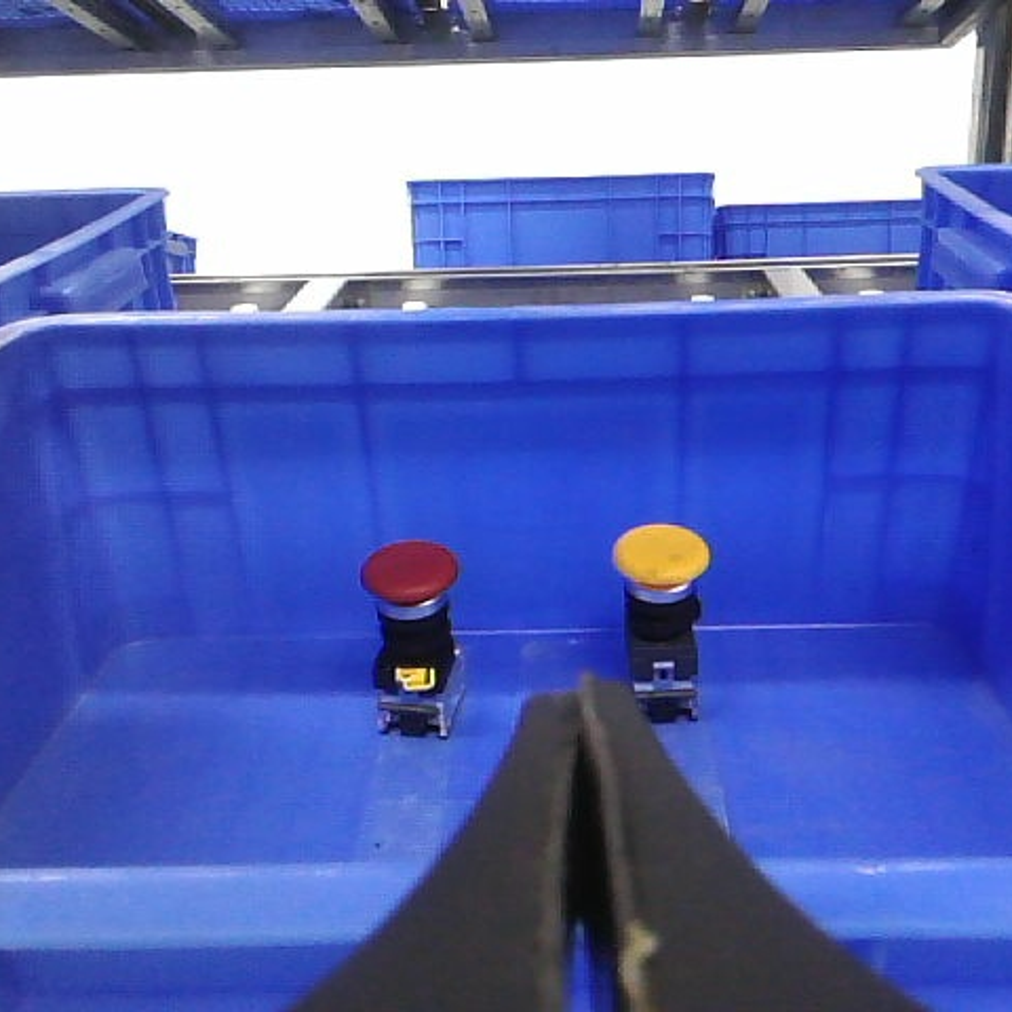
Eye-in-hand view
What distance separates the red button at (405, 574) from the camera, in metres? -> 0.411 m
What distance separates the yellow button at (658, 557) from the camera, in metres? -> 0.413 m
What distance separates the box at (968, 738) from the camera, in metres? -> 0.425 m
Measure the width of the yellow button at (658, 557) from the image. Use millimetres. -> 38 mm
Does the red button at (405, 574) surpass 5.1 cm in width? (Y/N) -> N
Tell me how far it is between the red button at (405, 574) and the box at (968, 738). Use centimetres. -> 23.8 cm
